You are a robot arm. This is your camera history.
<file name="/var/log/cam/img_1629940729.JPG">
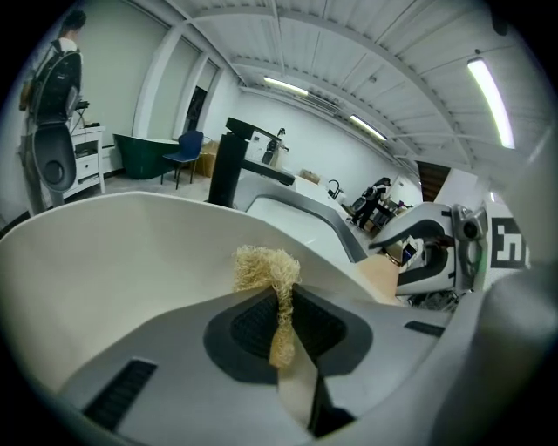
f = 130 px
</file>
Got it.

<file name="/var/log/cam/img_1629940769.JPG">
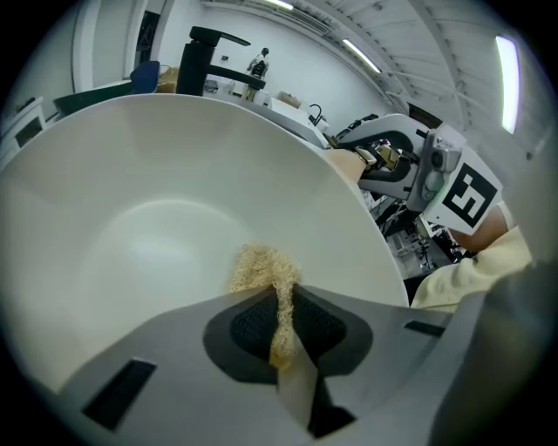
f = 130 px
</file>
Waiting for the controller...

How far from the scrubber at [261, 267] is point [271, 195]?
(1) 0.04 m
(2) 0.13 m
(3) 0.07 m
(3)
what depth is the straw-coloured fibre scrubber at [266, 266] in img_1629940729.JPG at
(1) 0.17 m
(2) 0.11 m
(2)
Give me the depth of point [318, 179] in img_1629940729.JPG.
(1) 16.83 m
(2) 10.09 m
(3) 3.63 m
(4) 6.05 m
(3)
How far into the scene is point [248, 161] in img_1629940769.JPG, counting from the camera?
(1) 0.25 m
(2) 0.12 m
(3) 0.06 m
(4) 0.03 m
(2)
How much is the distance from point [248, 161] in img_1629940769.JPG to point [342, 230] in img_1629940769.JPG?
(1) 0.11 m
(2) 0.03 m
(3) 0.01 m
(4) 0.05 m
(1)
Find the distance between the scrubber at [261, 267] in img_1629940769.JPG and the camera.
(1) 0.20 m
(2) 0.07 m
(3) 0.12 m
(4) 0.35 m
(3)
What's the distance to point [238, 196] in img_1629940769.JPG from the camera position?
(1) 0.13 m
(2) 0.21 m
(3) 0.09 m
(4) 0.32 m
(1)
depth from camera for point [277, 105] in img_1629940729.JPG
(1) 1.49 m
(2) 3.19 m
(2)
